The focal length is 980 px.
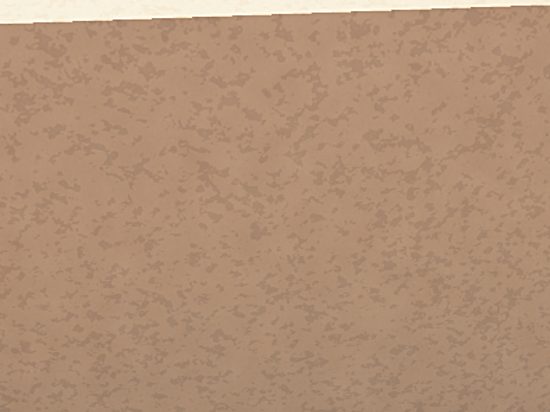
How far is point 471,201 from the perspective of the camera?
0.252 meters

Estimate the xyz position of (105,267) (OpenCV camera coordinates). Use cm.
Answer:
(-4.3, 1.6, 24.9)

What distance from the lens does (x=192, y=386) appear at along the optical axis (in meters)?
0.284

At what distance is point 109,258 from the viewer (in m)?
0.247

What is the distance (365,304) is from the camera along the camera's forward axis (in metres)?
0.272

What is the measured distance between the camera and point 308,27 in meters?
0.212

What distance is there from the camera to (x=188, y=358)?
276mm

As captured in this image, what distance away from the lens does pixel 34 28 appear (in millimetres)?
203

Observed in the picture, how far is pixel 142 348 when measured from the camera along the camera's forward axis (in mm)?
271

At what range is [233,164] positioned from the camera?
23.4 centimetres
